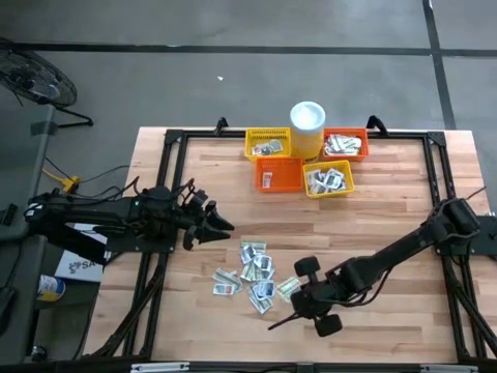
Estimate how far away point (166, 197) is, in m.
0.782
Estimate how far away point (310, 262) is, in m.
0.838
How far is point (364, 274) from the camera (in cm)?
67.4
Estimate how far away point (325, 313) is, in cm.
80.4
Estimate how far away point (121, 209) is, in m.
0.827
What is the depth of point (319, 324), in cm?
78.4
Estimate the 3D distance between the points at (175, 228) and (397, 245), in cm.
55.3
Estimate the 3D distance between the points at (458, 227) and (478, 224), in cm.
3.8
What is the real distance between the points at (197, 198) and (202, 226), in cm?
7.1
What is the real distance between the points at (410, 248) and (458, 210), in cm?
13.0
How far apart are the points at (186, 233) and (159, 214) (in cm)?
9.3
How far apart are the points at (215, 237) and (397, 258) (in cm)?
45.0
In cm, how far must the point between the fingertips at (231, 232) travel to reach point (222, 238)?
3.3
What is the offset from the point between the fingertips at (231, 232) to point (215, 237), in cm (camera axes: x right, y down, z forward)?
-3.4, 0.9, -2.8
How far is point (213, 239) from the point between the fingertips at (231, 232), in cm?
5.0
